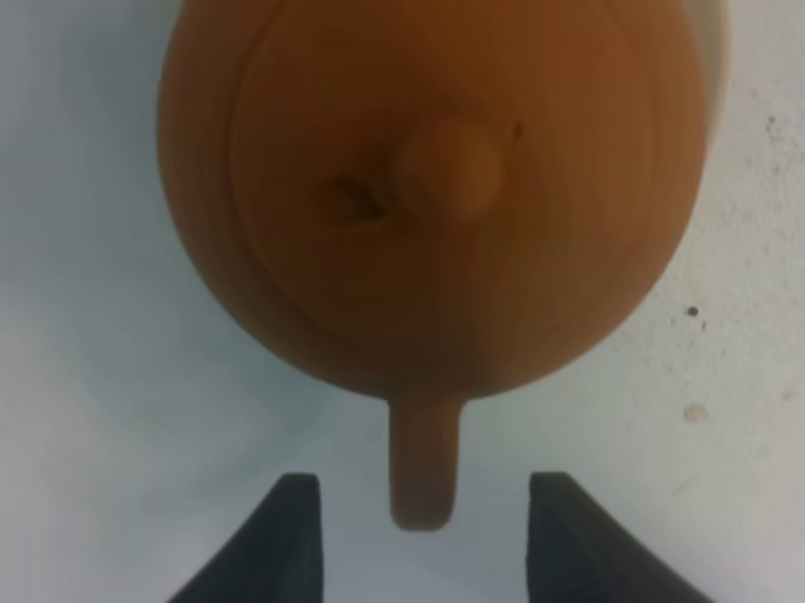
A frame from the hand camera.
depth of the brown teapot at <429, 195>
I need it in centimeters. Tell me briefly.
In camera coordinates, the brown teapot at <429, 195> has a depth of 10.2 cm.
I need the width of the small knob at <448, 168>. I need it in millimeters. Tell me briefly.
Width-wise, the small knob at <448, 168> comes in at 15 mm.
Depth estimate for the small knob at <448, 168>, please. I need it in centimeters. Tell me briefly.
The small knob at <448, 168> sits 10.1 cm from the camera.
